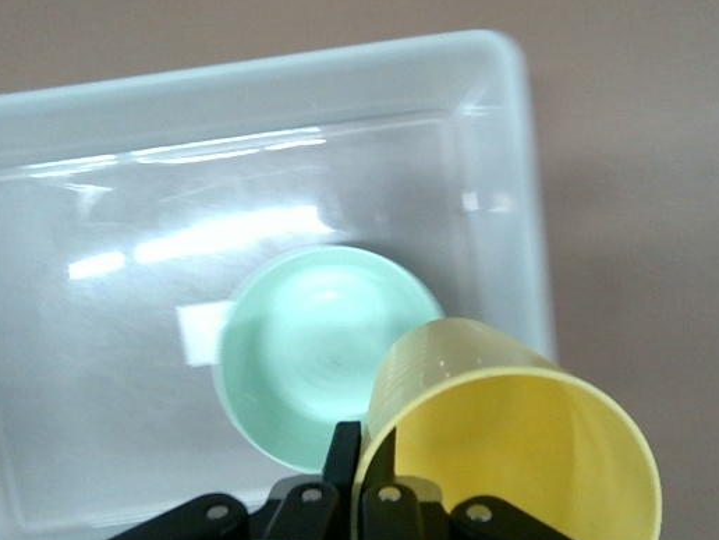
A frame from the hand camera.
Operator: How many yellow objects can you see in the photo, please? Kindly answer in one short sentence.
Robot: There is one yellow object.
Operator: If I'm looking through this camera, how far away is the cup at pixel (519,455)? A rough figure will do. Don't use digits.
Robot: Twenty centimetres
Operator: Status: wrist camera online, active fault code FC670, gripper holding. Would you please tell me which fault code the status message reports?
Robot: Fault code FC670
Operator: Note to self: check how much farther the spot at (119,343) is from the camera than the box at pixel (505,113). A rough figure will do. Don't use digits.
Robot: Eleven centimetres
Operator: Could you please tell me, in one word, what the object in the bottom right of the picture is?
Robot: Cup
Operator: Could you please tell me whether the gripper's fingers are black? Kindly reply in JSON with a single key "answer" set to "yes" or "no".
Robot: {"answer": "yes"}
Operator: Range to the spot at (587,357)? A rough figure will do. Don't use digits.
Robot: Thirty-two centimetres
